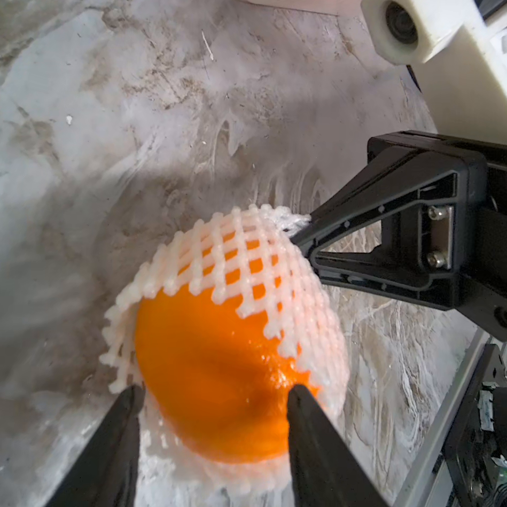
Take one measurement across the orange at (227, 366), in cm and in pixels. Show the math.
Real span ≈ 3.7 cm
Edge pixels: (161, 413), (268, 339)
Span in pixels = √((268 − 161)² + (413 − 339)²) = 130 px
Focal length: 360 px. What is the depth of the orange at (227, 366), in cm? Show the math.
Depth = focal length × real span / span in pixels = 360 × 3.7 / 130 = 10.2 cm
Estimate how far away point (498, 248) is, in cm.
14.5
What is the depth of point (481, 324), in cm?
15.2
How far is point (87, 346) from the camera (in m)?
0.14
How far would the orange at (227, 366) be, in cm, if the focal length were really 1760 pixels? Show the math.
Depth = focal length × real span / span in pixels = 1760 × 3.7 / 130 = 50.1 cm
